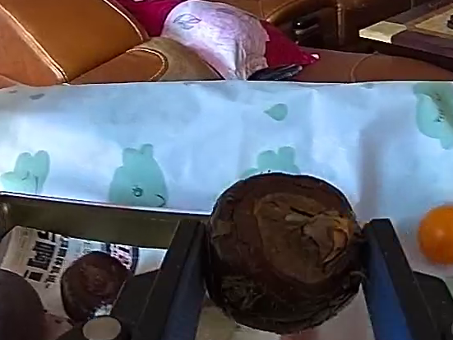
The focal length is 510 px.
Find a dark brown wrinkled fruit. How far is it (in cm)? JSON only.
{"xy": [285, 254], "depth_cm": 10.5}
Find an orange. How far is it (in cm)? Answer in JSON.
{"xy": [450, 235], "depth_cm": 25.9}
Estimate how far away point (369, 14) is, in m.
2.464
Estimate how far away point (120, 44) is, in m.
1.176
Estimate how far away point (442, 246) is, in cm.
26.0
